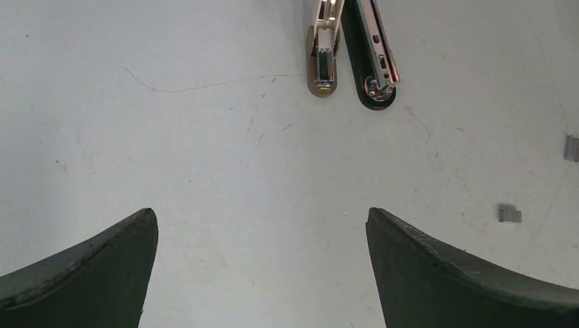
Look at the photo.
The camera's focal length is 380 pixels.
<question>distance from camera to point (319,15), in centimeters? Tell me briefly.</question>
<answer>Estimated at 34.6 cm.</answer>
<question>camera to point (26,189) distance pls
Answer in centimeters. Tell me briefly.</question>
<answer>31.4 cm from the camera.</answer>
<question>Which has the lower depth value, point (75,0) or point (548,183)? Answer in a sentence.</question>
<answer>That's point (75,0).</answer>
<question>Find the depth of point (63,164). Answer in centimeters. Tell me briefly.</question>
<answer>Maybe 32.2 cm.</answer>
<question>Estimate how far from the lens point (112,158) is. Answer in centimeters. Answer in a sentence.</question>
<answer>Its depth is about 33.0 cm.</answer>
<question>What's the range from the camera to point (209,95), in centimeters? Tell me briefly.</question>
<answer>About 35.3 cm.</answer>
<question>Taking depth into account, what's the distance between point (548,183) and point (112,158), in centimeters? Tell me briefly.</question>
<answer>approx 42.6 cm</answer>
